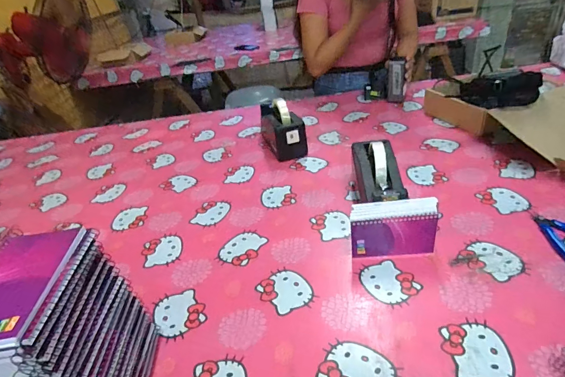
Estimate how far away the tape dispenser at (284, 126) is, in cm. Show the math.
Endpoints: (280, 98), (280, 161)
True span: about 16.8 cm
Span in the image = 161 - 98 = 63 px
Focal length: about 350 px
Distance from the camera = focal length * true span / span in the image = 350 * 16.8 / 63 = 93.3 cm
